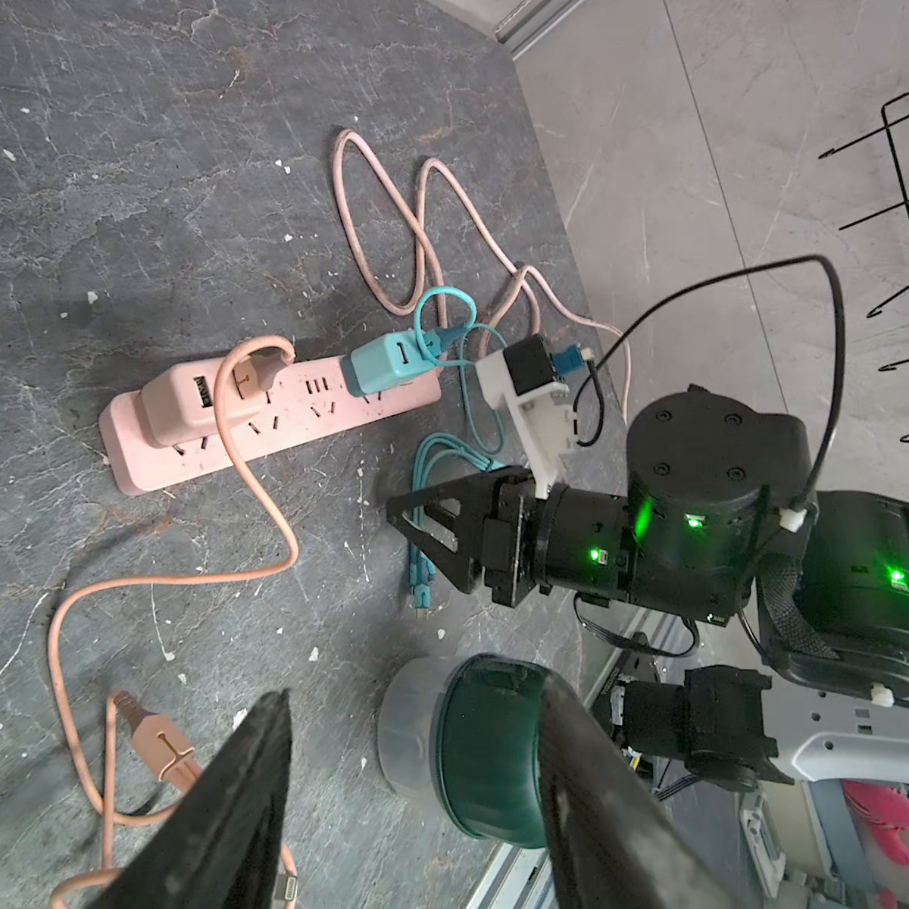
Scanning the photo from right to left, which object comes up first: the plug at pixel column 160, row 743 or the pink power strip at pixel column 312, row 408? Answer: the pink power strip
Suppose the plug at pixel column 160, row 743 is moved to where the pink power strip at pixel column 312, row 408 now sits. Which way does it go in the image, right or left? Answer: right
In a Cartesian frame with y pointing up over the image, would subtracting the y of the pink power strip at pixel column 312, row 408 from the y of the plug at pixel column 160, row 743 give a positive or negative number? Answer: negative
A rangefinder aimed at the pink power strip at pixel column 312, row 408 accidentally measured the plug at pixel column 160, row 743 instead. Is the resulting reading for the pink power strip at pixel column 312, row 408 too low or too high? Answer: too low
